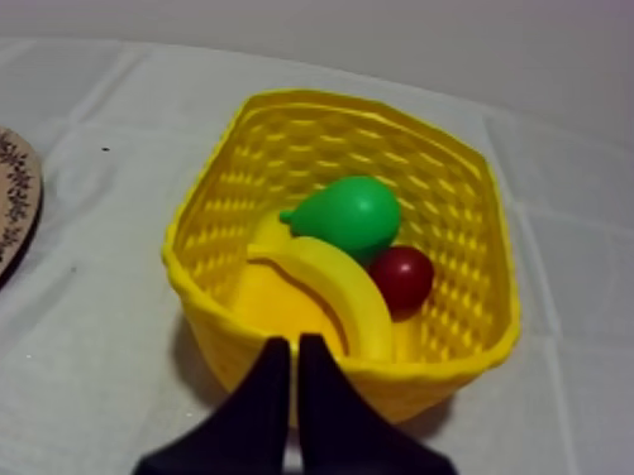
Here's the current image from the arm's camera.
Tell me which of point (68, 442) and point (444, 435) sits nearer to the lens.
Answer:
Point (68, 442)
What's the camera depth reading for point (309, 36)?
Answer:
58.0 cm
What is the distance between the camera and point (119, 186)?
Answer:
38.5 cm
What's the z-distance of point (447, 320) from the camera?
Answer:
30.3 cm
